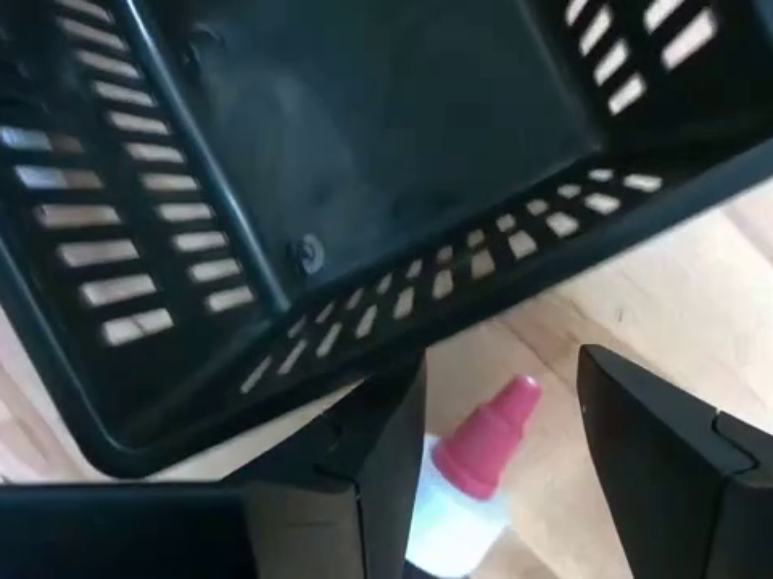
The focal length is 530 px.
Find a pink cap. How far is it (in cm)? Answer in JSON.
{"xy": [487, 438], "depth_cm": 11.8}
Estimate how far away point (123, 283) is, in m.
0.088
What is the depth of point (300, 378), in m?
0.077
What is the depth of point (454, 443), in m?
0.120
